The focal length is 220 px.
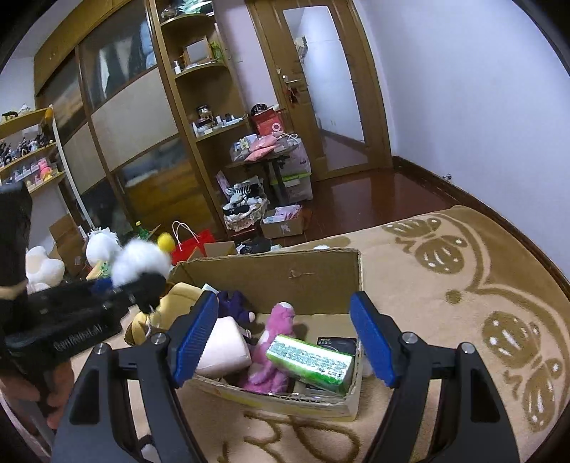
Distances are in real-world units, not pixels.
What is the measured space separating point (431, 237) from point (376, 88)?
1.832 metres

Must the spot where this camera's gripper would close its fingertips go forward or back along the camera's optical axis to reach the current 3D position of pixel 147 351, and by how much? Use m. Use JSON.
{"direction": "back", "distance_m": 0.070}

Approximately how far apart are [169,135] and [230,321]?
1320 mm

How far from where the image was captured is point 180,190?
53.63 inches

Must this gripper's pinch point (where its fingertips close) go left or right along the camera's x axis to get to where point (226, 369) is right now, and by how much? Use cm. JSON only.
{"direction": "left", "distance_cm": 5.0}

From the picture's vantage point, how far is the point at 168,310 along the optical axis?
0.207m

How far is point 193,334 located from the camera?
0.075 metres

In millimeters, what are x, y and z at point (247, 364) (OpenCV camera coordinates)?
(-32, 109, 163)

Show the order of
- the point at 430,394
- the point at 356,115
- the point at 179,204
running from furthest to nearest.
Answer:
the point at 356,115
the point at 179,204
the point at 430,394

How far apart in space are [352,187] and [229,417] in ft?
5.821

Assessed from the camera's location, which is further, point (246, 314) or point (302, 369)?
point (246, 314)

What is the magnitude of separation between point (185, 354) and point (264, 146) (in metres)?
1.129

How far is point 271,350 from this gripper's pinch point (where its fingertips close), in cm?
7.8

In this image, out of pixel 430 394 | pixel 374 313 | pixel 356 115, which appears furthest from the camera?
pixel 356 115

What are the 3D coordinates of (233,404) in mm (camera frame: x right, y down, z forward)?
(-61, 199, 199)

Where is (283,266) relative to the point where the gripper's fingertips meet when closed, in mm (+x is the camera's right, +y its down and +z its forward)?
(-3, -2, 113)

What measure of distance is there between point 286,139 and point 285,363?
3.938ft

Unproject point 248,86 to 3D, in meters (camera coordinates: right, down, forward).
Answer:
(-0.295, -1.214, 1.457)

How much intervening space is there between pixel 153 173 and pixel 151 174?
20 mm

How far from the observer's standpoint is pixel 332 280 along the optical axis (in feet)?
0.770

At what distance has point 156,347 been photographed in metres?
0.062

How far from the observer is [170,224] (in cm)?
147.2

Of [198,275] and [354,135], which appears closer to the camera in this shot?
[198,275]

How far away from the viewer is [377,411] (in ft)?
0.492

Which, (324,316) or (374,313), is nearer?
(374,313)

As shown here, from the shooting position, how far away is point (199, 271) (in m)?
0.286

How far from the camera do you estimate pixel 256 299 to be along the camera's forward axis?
28.4 centimetres
